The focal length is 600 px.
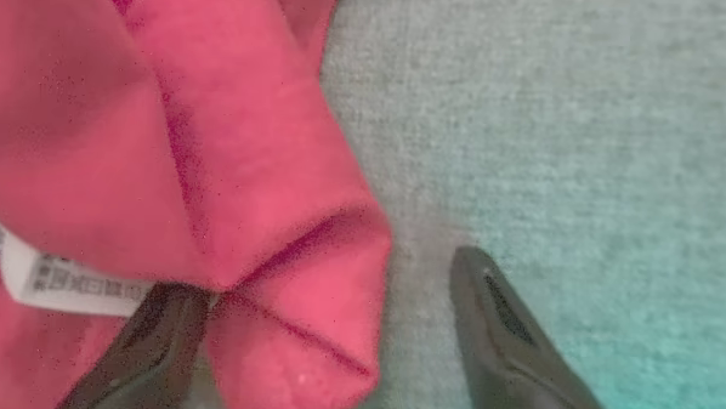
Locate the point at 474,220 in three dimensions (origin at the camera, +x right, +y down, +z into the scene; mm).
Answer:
(19, 3, 105)

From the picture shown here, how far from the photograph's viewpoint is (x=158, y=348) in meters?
0.086

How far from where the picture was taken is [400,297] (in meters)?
0.104

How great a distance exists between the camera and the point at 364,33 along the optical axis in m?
0.122

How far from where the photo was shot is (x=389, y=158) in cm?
11.2

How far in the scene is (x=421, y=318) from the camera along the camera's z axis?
10.2cm

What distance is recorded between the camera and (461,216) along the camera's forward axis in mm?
105

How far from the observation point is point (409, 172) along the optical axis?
11.0 centimetres

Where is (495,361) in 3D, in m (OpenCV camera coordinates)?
(0.018, 0.021, 0.081)

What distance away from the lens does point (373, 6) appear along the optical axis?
123 mm

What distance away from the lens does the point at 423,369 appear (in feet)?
0.326
